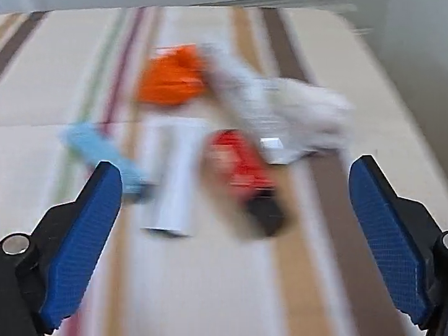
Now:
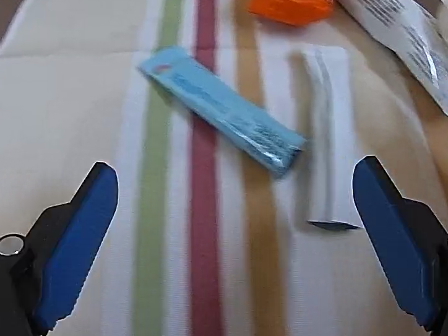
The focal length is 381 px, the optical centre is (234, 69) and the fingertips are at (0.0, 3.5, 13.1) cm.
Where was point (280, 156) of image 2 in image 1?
[133, 189]
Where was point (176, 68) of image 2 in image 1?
[84, 136]
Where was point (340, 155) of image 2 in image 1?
[171, 189]
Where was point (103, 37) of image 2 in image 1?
[42, 115]
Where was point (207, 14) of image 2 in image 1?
[114, 98]
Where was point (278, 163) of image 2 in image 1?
[131, 193]
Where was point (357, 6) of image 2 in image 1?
[219, 87]
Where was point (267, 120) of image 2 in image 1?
[134, 168]
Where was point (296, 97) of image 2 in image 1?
[156, 153]
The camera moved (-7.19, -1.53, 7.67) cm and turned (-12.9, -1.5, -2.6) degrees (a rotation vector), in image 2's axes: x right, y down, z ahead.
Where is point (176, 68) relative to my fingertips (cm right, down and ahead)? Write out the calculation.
In image 1: (84, 136)
Lens distortion: too large to triangulate
Depth ~ 17.5 cm
Right of the camera = (x - centre x) * depth / focal length = (176 - 234) * 17.5 / 381 = -2.7 cm
Down from the camera = (y - centre y) * depth / focal length = (68 - 69) * 17.5 / 381 = 0.0 cm
From the fingertips = (right, down, depth) - fingertips = (-2.7, 0.0, 17.5) - (0.0, 3.5, 13.1) = (-2.7, -3.5, 4.4) cm
Is that point where the fingertips would close? no
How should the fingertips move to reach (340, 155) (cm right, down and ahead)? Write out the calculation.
In image 1: (171, 189)
Lens distortion: small
Corrected for the turn = (171, 189) rotated by (12.9, 1.5, 2.6) degrees = (180, 97)
Shift in x = 180 - 340 = -160 px
Pixels from centre = 180 - 234 = -54 px
Depth = (focal length * move right - pixels from centre * move ahead) / shift = (381 * (-7.19) - (-54) * 7.67) / (-160) = (-2739.39 - (-414.18)) / (-160) = -2325.21 / (-160) = 14.5 cm
Right of the camera ~ 4.2 cm
Down from the camera ~ 3.4 cm
From the fingertips = (right, down, depth) - fingertips = (4.2, 3.4, 14.5) - (0.0, 3.5, 13.1) = (4.2, -0.1, 1.4) cm
Is that point where the fingertips would close? maybe
